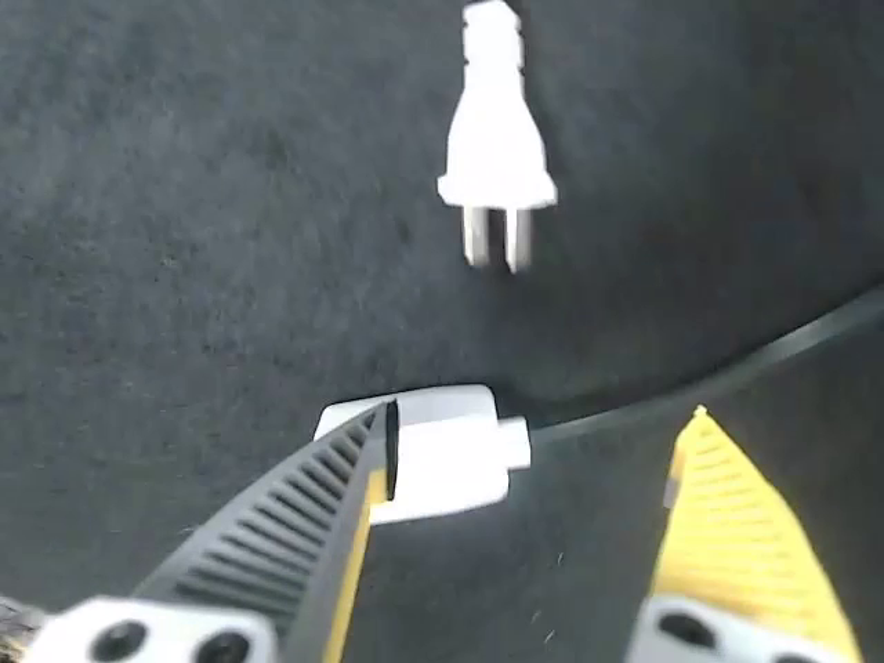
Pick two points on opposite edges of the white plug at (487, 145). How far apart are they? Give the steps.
Actual size ≈ 5.6 cm
Edge pixels: (462, 31), (515, 272)
Size in pixels = √((515 - 462)² + (272 - 31)²) = 247 px
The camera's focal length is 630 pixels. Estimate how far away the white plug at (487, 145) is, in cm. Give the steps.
Depth = focal length · actual size / size in pixels = 630 · 5.6 / 247 = 14.3 cm
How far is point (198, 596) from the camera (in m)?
0.08
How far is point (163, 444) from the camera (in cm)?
18.2
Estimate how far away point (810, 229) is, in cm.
15.0
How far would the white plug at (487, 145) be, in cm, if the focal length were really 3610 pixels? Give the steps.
Depth = focal length · actual size / size in pixels = 3610 · 5.6 / 247 = 81.8 cm
